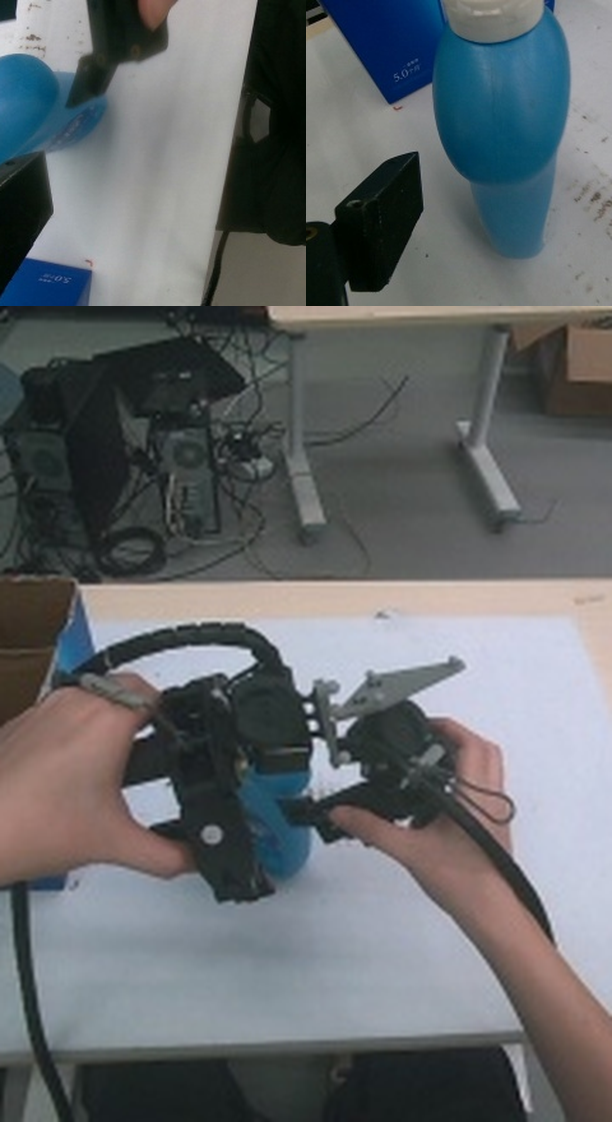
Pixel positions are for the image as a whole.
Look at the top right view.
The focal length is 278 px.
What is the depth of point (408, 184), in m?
0.09
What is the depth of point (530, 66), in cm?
8.9
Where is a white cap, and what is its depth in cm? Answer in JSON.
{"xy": [494, 15], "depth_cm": 8.1}
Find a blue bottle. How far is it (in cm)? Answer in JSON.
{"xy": [500, 120], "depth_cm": 9.0}
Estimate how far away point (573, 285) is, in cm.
20.3
